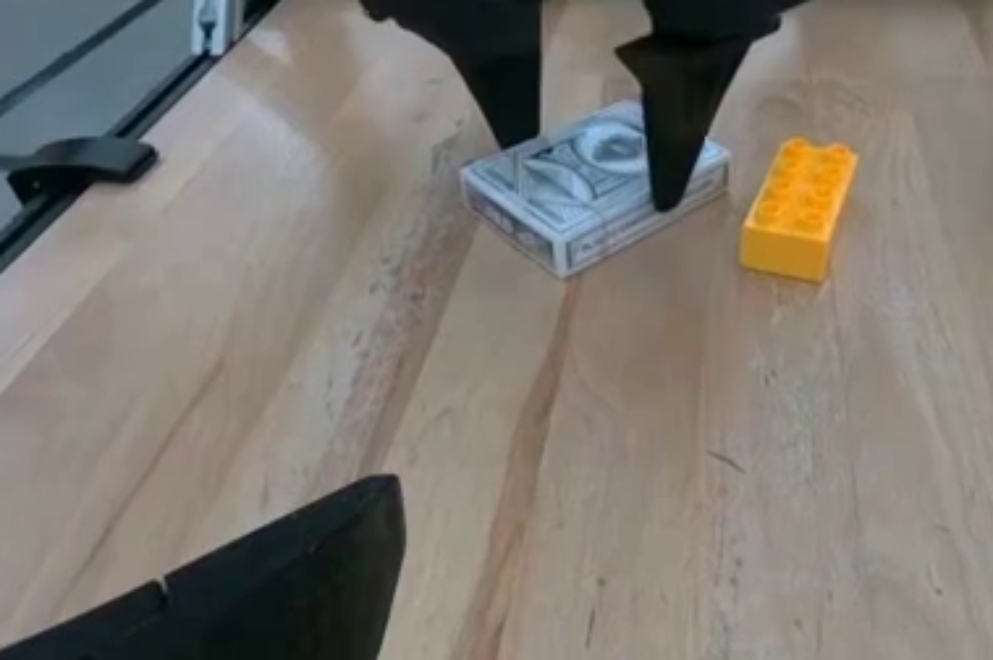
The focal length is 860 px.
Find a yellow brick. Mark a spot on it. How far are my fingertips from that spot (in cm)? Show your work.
Where the fingertips would meet: pixel (708, 508), depth ≈ 10.9 cm
Yellow brick: pixel (792, 221), depth ≈ 31.2 cm
Forward = object depth − fingertip depth = 31.2 − 10.9 = 20.3 cm
Right of the fingertips ≈ 5.1 cm
Down from the fingertips ≈ -7.0 cm
Distance = √(forward² + right² + down²) = √(20.3² + 5.1² + (-7.0)²) = 22.1 cm
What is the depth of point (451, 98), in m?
0.430
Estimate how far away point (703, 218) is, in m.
0.348
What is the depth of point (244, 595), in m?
0.072
